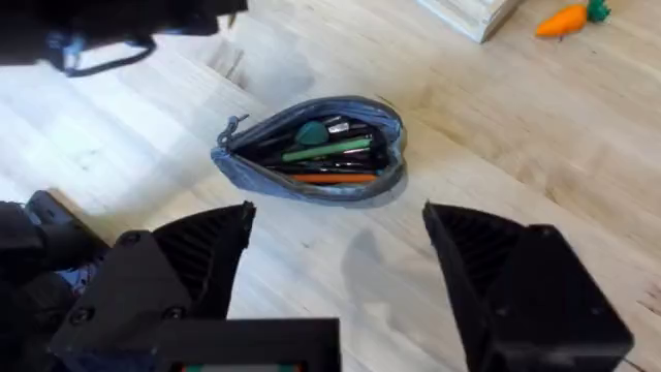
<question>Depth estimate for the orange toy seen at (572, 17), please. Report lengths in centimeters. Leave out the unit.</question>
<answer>44.1</answer>
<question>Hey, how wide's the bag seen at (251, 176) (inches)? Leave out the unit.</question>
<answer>4.3</answer>
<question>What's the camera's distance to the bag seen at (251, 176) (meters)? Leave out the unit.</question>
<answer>0.447</answer>
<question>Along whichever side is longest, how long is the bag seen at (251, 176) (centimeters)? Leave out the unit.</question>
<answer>21.8</answer>
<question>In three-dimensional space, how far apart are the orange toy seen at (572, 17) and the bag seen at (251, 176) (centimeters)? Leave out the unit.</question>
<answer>42.0</answer>
